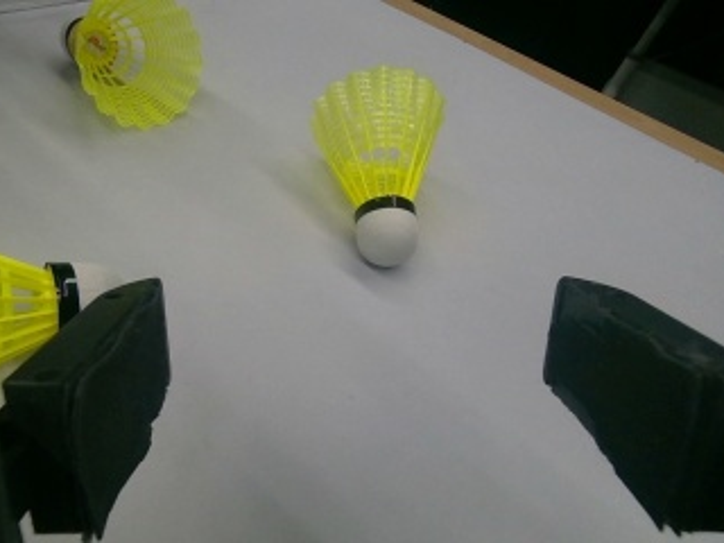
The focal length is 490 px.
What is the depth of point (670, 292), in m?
0.243
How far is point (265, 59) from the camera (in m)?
0.327
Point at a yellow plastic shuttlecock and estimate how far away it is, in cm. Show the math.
Position in the image: (378, 107)
Edges: (355, 223), (388, 66)
Size in the image = √((388 − 355)² + (223 − 66)²) = 160 px
True size ≈ 7.0 cm
Depth = focal length × true size / size in the image = 490 × 7.0 / 160 = 21.4 cm
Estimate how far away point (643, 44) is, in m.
1.357
